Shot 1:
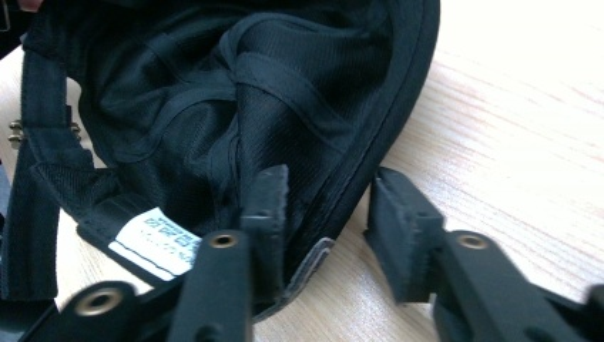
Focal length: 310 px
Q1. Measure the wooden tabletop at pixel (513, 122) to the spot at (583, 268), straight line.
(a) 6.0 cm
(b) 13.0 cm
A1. a

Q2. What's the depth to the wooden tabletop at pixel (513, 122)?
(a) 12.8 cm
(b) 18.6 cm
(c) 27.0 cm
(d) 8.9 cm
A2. a

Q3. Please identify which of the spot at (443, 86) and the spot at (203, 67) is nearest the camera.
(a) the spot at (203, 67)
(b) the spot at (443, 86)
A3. b

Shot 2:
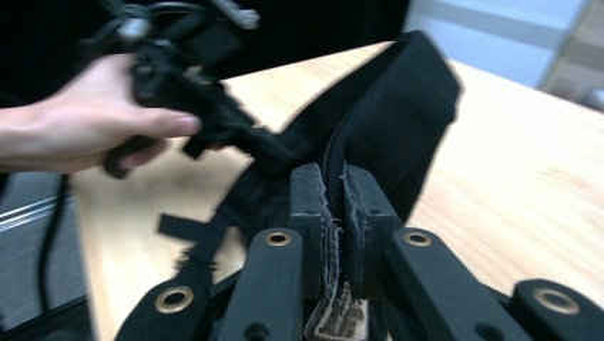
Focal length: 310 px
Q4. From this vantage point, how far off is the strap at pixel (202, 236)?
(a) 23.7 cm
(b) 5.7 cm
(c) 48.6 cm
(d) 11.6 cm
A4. a

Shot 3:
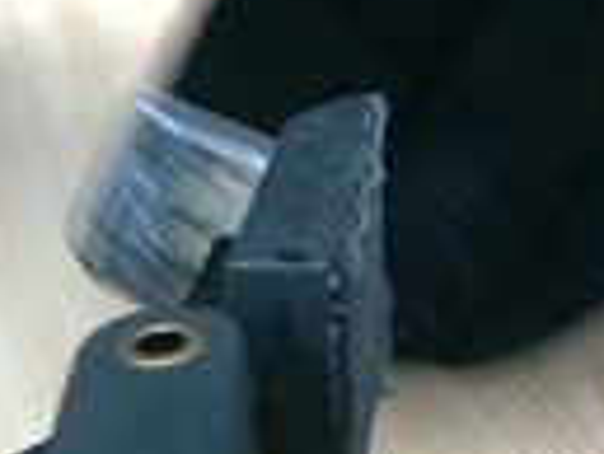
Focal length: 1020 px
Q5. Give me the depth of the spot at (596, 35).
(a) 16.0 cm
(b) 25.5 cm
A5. a

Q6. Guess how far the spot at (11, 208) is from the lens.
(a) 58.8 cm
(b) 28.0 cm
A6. b

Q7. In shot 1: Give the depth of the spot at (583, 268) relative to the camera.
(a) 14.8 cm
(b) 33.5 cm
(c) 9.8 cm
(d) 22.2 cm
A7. c

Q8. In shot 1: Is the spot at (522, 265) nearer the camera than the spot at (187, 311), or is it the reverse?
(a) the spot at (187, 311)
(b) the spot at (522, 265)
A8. a

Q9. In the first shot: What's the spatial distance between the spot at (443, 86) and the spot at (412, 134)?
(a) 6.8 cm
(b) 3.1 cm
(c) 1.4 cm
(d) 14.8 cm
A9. b

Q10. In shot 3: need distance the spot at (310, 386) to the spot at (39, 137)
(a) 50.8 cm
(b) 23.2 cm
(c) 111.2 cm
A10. b

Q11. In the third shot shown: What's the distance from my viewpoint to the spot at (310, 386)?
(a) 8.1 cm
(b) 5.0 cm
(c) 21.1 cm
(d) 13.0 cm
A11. a

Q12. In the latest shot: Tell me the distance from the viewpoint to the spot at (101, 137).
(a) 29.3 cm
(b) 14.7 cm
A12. a

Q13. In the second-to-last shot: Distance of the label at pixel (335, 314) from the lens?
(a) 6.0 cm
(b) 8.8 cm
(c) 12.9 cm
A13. b

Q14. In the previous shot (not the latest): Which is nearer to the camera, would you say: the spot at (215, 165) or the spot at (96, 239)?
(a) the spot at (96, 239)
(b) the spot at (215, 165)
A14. a

